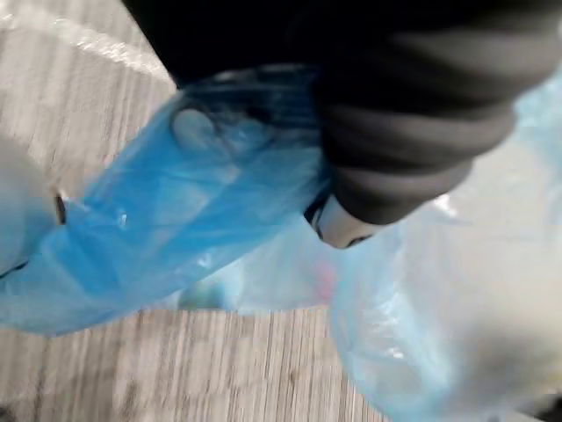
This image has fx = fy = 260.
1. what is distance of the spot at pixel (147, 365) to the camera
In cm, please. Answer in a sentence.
The spot at pixel (147, 365) is at a depth of 50.8 centimeters.
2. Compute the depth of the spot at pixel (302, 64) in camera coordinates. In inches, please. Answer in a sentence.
In camera coordinates, the spot at pixel (302, 64) has a depth of 2.7 inches.
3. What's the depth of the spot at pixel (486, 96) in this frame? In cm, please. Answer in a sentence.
The estimated depth of the spot at pixel (486, 96) from the camera is 4.6 centimeters.
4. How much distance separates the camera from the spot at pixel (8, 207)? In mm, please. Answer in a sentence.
From the lens, the spot at pixel (8, 207) is about 115 millimeters away.
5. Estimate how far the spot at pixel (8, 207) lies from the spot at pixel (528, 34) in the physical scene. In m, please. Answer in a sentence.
From the spot at pixel (528, 34) to the spot at pixel (8, 207) it is 0.178 meters.
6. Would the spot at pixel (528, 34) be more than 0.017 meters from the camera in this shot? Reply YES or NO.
YES
